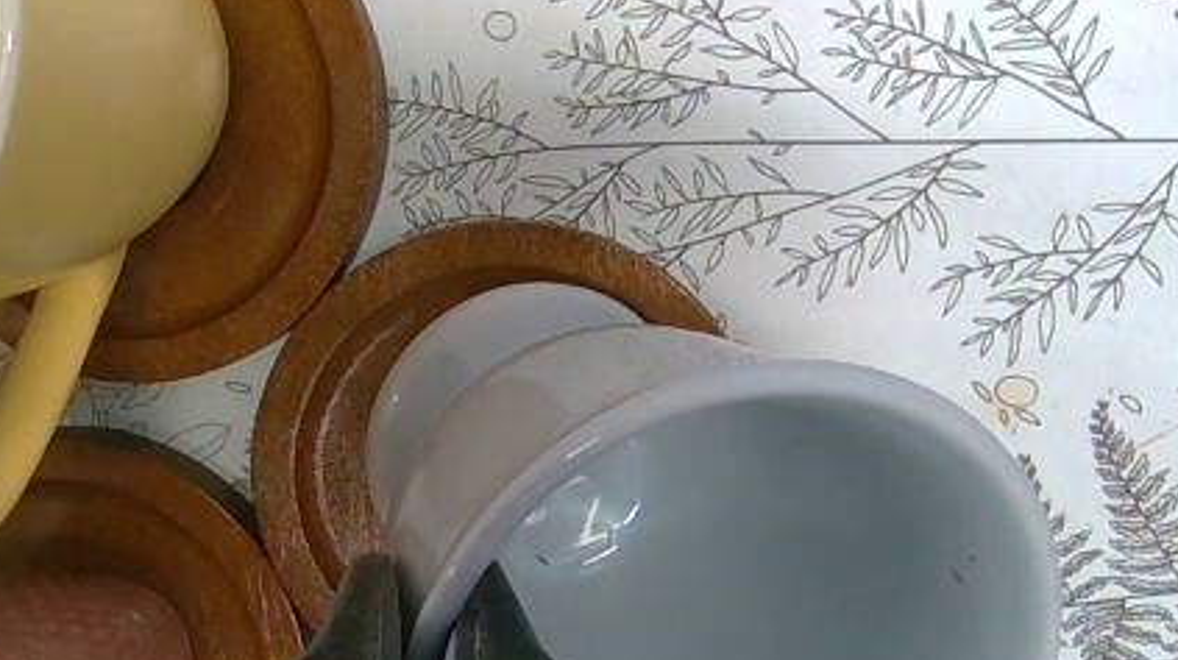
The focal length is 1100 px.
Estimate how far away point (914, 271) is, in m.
0.217
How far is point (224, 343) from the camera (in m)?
0.230
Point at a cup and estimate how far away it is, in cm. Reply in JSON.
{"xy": [789, 563], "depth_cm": 17.0}
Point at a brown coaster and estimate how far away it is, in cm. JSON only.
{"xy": [274, 215], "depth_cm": 22.3}
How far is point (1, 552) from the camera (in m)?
0.253
